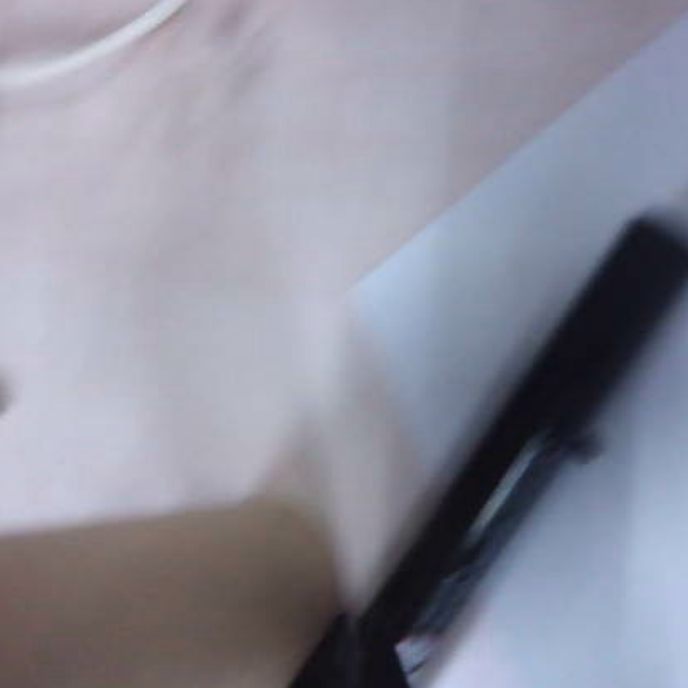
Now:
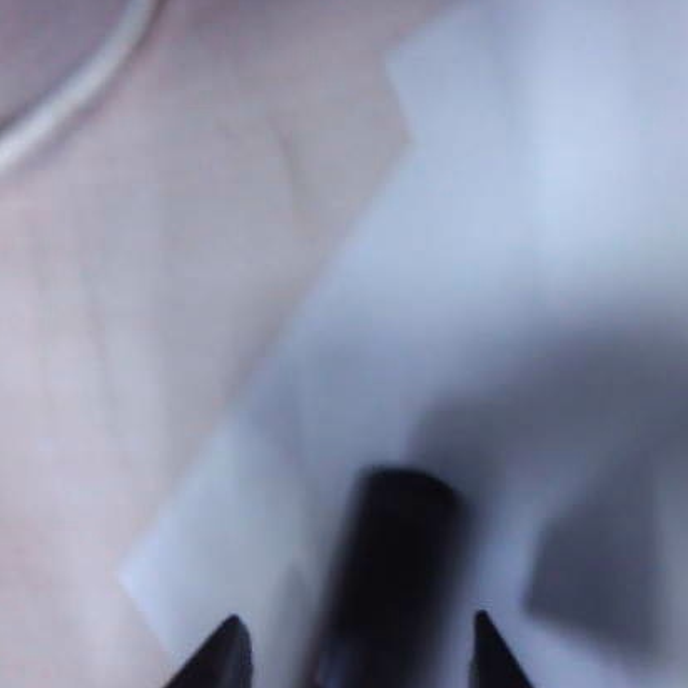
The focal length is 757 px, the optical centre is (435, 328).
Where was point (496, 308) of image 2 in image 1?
out of view
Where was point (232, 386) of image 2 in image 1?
[498, 149]
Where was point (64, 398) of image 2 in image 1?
[329, 142]
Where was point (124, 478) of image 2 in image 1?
[370, 215]
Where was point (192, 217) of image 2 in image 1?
[500, 2]
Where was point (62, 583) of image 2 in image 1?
[284, 296]
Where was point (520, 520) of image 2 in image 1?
out of view
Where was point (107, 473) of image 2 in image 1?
[354, 209]
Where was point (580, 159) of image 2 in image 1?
out of view
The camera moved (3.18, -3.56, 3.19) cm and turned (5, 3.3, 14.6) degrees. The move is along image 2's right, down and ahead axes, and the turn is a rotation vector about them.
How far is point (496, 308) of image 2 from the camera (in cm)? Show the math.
Match in image 1: out of view, so can't triangulate
Estimated depth ≈ 10.6 cm
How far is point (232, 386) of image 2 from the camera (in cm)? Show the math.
Match in image 1: (498, 149)
Lens distortion: small
With the camera's turn undone = (498, 149) rotated by (-5, -3.3, -14.6) degrees = (416, 213)
Parallax in x = 416 − 232 = 184 px
Pixels from centre = 416 − 435 = -19 px
Depth = (focal length × move right − pixels from centre × move ahead) ÷ parallax = (757 × 3.18 − (-19) × 3.19) ÷ 184 = (2407.26 − (-60.61)) ÷ 184 = 2467.87 ÷ 184 = 13.4 cm
